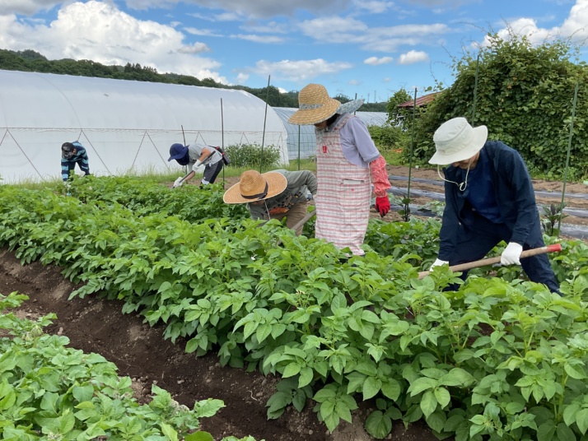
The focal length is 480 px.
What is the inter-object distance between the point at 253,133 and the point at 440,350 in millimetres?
15502

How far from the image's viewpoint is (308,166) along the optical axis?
14.3 meters

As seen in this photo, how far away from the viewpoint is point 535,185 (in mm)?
10477

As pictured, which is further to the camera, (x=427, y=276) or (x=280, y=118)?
(x=280, y=118)

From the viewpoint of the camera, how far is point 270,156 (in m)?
15.1

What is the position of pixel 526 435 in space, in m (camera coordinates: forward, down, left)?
(1.89, 0.85, -0.92)

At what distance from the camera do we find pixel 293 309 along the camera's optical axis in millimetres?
2750

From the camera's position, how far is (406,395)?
2.19m

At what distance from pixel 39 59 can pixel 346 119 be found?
973 inches

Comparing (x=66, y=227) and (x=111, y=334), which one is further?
(x=66, y=227)

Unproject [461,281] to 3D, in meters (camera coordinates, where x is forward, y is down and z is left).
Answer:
(2.45, 0.31, -0.86)

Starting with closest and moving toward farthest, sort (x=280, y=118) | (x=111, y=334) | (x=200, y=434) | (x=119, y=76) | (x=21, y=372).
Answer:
(x=200, y=434) → (x=21, y=372) → (x=111, y=334) → (x=280, y=118) → (x=119, y=76)

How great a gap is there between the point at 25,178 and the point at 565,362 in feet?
40.7

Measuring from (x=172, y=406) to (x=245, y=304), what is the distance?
0.84 m

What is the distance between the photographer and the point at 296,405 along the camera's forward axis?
2.35 meters

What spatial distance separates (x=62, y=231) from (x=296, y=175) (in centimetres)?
226

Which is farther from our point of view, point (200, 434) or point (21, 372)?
point (21, 372)

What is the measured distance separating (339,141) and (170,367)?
1879 mm

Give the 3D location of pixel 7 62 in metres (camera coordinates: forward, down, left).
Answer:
(20.39, -6.75, 12.21)

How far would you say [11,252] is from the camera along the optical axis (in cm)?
515

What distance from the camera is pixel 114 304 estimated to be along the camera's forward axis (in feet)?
12.3

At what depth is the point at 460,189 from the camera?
3.00 metres

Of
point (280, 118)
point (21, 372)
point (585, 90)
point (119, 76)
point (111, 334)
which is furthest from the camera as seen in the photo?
point (119, 76)
